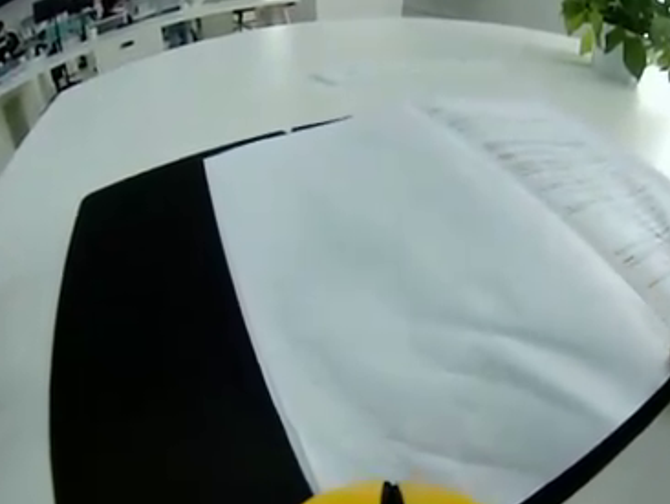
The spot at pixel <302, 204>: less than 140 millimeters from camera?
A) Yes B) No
B)
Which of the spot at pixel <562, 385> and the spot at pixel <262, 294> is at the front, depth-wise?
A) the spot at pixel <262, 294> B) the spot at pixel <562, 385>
B)
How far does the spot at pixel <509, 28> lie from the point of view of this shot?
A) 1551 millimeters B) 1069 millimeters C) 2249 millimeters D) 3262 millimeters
B)
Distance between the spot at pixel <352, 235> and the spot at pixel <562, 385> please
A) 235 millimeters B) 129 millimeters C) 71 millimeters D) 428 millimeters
B)
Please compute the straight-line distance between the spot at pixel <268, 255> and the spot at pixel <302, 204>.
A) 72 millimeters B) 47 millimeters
B)
